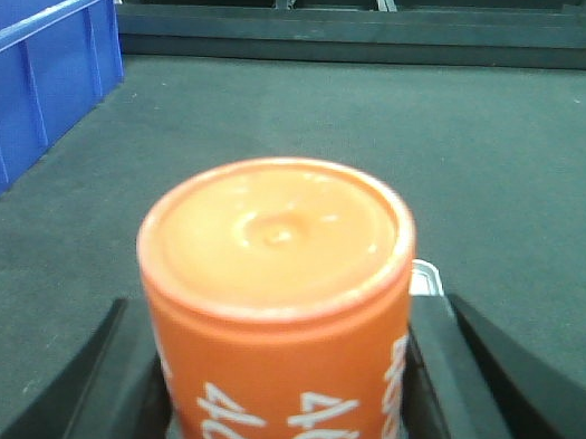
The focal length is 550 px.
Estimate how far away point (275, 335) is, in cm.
7.3
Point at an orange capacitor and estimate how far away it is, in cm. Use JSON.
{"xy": [277, 303], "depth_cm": 7.5}
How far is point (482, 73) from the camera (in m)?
1.029
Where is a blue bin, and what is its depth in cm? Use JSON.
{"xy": [0, 79], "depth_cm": 61.9}
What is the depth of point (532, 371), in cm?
8.0
